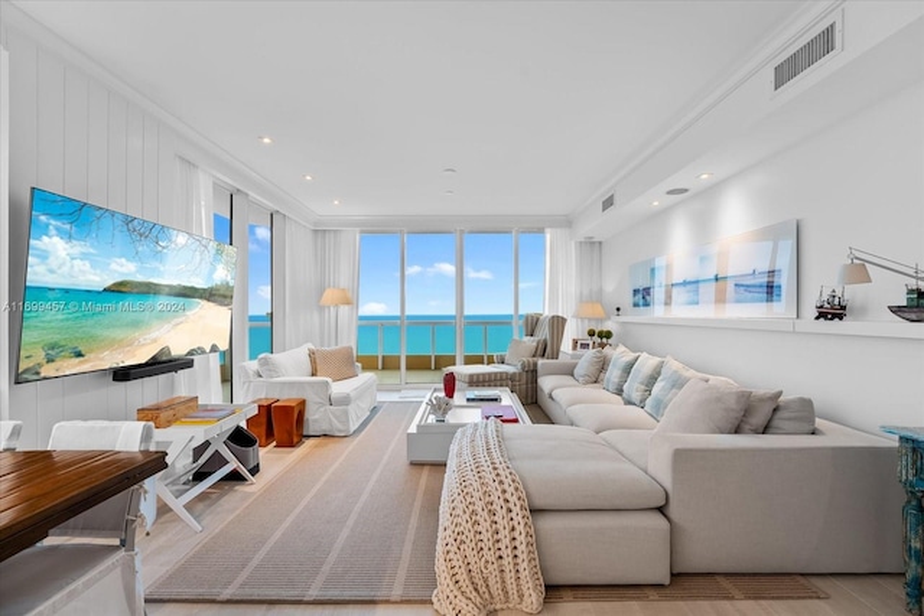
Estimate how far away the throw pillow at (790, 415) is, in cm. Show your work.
Opposite edges: (766, 427), (815, 427)
Actual size: about 25.7 cm
Apparent size = 815 - 766 = 49 px
Focal length: about 460 px
Distance from the camera = focal length * actual size / apparent size = 460 * 25.7 / 49 = 241.3 cm
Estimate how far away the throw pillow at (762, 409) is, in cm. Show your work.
Opposite edges: (736, 432), (782, 391)
Actual size: about 32.8 cm
Apparent size = sqrt((782 - 736)^2 + (432 - 391)^2) = 62 px
Distance from the camera = focal length * actual size / apparent size = 460 * 32.8 / 62 = 243.4 cm
